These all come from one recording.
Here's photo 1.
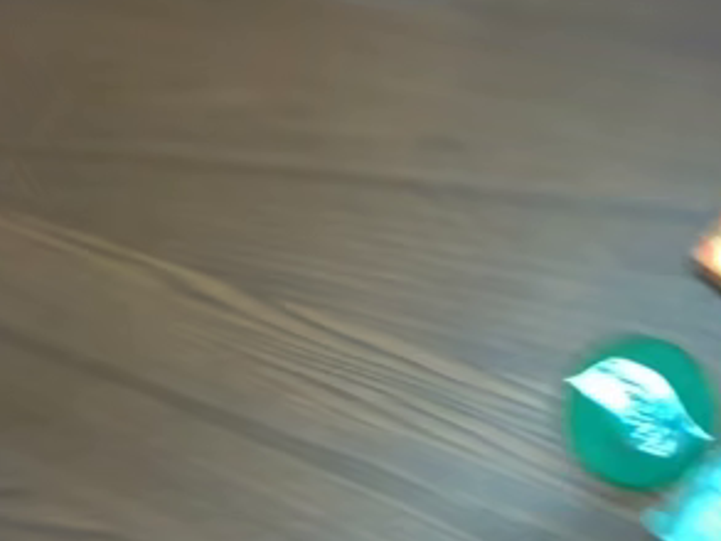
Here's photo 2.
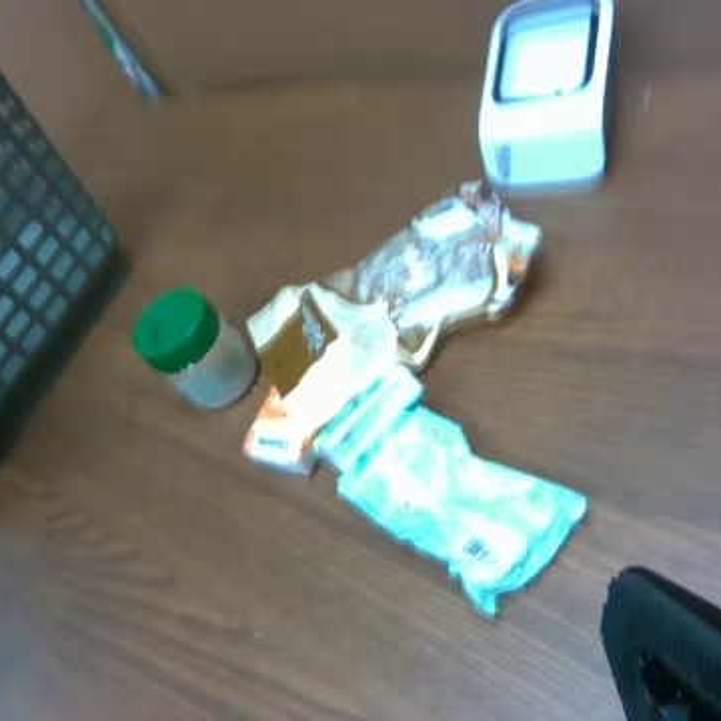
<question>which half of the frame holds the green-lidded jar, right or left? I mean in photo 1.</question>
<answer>Right</answer>
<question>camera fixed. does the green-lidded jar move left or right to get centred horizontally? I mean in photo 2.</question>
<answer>Right</answer>
